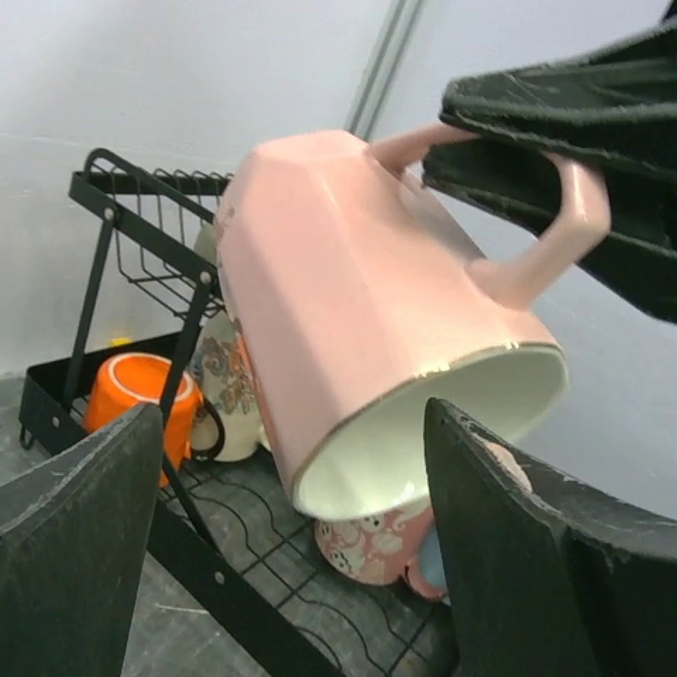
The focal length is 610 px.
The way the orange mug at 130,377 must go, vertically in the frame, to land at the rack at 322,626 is down.
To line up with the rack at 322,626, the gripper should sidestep right.
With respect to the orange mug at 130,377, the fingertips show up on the right side of the frame.
